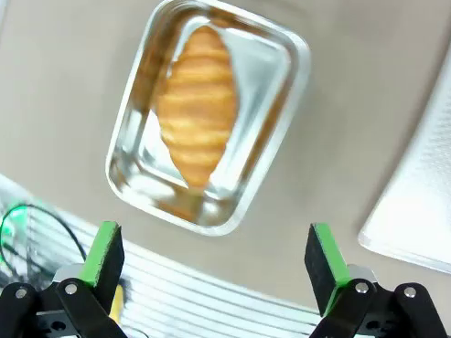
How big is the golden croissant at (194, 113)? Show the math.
Real span ≈ 11.6 cm
Opposite edges: (175, 165), (221, 42)
Span in pixels = √((221 − 175)² + (165 − 42)²) = 131 px
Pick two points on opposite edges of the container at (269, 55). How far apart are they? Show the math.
Real span ≈ 12.9 cm
Opposite edges: (126, 85), (279, 143)
Span in pixels = √((279 − 126)² + (143 − 85)²) = 164 px
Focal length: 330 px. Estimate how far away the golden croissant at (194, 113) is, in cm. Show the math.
Depth = focal length × real span ÷ span in pixels = 330 × 11.6 ÷ 131 = 29.2 cm
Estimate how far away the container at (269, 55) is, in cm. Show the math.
Depth = focal length × real span ÷ span in pixels = 330 × 12.9 ÷ 164 = 26.0 cm
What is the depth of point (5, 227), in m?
0.54
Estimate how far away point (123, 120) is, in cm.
27.2
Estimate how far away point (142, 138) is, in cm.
31.5
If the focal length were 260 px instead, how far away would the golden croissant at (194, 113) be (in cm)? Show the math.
Depth = focal length × real span ÷ span in pixels = 260 × 11.6 ÷ 131 = 23.0 cm
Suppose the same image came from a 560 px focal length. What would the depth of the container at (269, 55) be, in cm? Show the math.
Depth = focal length × real span ÷ span in pixels = 560 × 12.9 ÷ 164 = 44.0 cm
